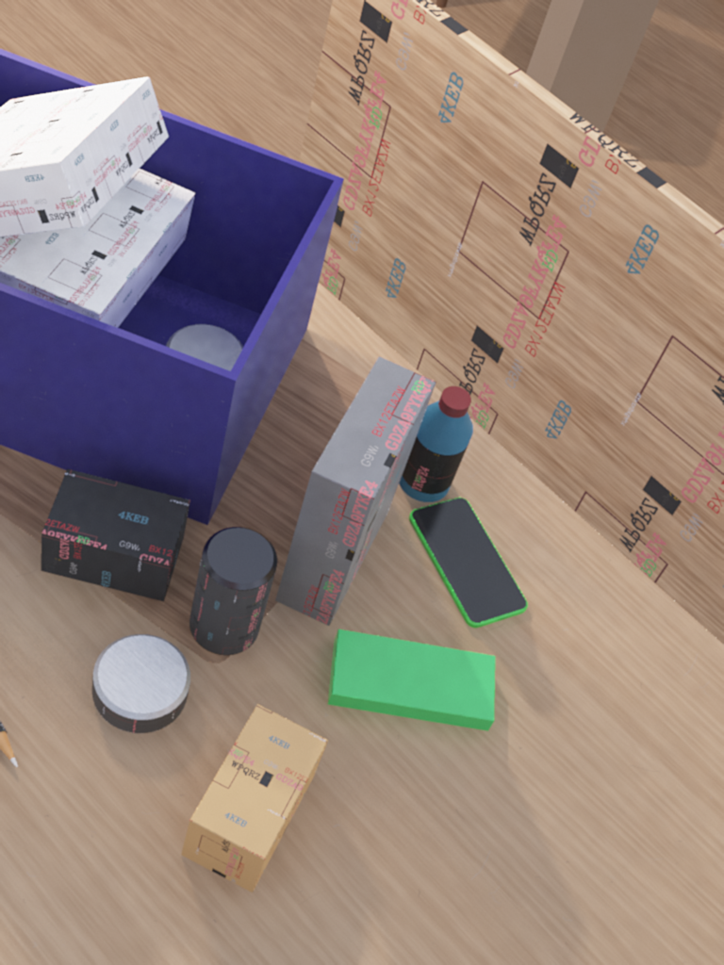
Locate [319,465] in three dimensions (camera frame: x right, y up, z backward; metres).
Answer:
(-0.036, 0.015, -1.150)

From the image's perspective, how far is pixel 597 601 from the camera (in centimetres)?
138.5

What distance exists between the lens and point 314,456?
142.3 centimetres

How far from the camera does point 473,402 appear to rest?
6.338ft

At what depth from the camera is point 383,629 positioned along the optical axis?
1.31 meters

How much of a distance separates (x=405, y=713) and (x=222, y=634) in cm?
18.5

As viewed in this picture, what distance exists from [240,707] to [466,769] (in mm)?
213

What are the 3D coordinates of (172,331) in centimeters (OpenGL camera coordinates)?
(-20.6, 16.5, -148.4)

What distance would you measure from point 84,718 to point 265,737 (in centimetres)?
17.3

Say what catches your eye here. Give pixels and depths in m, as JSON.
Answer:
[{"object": "can", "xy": [140, 683], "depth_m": 1.189}]

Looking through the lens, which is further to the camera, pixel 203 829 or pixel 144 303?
pixel 144 303

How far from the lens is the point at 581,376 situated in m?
1.75

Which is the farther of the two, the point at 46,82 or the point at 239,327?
the point at 239,327

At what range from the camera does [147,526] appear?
4.108ft

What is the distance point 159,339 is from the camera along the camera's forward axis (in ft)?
4.83

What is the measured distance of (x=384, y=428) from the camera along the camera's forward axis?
1189 millimetres

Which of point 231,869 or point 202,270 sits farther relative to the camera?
point 202,270

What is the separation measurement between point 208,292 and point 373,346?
195 mm
